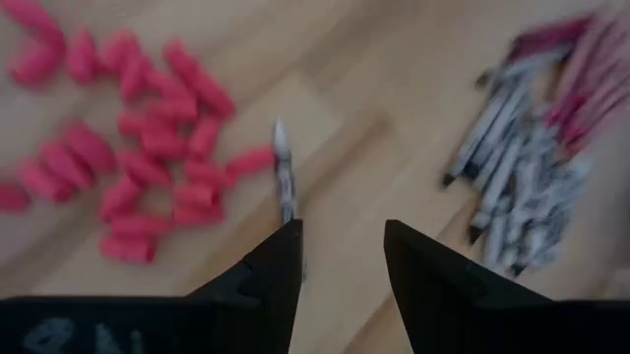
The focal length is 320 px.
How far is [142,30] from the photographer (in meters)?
0.157

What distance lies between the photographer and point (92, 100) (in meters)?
0.149

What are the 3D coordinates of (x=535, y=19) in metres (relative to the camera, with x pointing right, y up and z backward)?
(0.161, 0.119, -0.233)

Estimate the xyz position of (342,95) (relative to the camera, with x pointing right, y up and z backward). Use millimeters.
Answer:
(15, 49, -187)

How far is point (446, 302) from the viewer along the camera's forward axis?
0.066m

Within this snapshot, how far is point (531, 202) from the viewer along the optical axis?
214mm

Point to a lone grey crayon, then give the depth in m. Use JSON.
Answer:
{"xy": [283, 171], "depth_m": 0.171}

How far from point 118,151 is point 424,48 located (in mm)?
186

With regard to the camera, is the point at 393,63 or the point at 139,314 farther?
the point at 393,63

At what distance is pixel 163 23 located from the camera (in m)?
0.161

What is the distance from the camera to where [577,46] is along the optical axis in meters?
0.233

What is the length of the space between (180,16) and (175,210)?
0.100 metres

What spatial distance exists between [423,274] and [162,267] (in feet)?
0.427

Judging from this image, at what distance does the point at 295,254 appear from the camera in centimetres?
8.5

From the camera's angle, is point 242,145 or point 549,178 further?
point 549,178

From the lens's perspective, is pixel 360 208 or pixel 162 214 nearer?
pixel 162 214

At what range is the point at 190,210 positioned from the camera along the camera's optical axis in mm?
151
